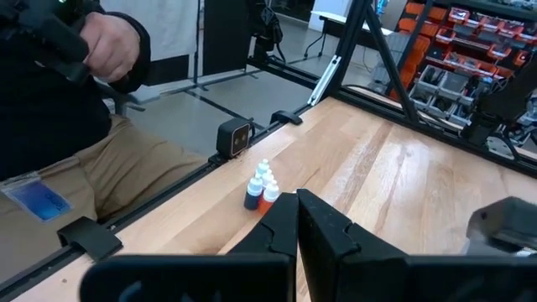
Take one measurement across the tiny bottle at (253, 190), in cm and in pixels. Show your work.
Physical size ~ 4.7 cm
Edge pixels: (250, 210), (257, 173)
Size in the image = sqrt((257 - 250)**2 + (210 - 173)**2) = 38 px
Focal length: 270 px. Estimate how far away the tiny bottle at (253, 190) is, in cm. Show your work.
Depth = focal length * physical size / size in the image = 270 * 4.7 / 38 = 33.4 cm
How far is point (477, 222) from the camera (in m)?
0.166
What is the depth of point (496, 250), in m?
0.149
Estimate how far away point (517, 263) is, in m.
0.035
